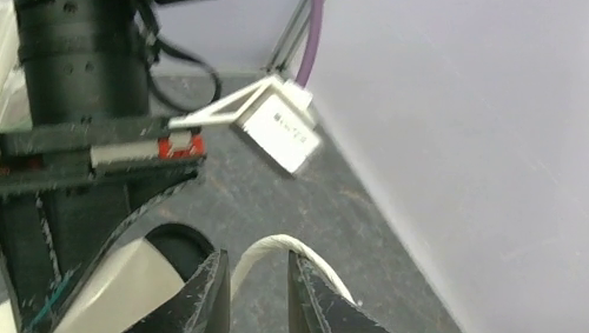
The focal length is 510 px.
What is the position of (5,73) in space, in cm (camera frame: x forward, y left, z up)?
(45.6, 26.5, 8.5)

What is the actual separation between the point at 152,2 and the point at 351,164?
69.0 centimetres

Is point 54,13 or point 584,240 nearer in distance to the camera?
point 54,13

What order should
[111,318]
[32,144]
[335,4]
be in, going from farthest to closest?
[335,4], [111,318], [32,144]

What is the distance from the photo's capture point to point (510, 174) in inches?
28.23

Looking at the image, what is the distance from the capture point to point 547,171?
2.233 ft

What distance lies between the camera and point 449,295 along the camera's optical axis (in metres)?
0.78

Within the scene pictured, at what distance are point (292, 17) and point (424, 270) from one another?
0.53 metres

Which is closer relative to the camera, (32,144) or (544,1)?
(32,144)

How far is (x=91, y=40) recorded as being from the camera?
22.4 centimetres

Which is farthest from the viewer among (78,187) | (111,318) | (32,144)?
(111,318)

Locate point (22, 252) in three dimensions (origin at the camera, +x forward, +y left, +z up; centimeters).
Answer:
(22.7, 12.7, -4.0)

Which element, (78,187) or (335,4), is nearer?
(78,187)

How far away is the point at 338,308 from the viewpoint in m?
0.10

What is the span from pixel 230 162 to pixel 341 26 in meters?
0.35

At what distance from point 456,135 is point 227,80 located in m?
0.40

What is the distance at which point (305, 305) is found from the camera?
10.1 centimetres

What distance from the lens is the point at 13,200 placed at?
222 millimetres

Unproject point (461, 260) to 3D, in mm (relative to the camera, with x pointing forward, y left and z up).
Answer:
(776, -251, -144)

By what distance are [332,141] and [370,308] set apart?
0.34m

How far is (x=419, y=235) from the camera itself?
82.8 centimetres

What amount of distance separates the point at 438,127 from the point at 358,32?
231mm

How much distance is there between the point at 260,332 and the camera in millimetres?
590
